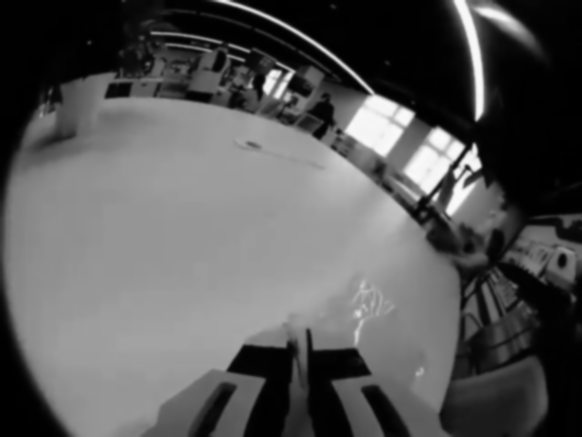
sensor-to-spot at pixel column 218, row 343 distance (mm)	102
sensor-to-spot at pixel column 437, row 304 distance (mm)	292
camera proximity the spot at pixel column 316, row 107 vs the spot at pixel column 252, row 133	spot at pixel column 252, row 133
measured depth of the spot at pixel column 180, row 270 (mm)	124
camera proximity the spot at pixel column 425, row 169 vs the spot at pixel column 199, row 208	spot at pixel column 199, row 208
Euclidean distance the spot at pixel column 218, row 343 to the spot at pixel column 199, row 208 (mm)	138
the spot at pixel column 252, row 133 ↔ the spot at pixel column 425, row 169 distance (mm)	4623
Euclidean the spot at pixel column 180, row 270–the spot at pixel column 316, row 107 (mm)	3594
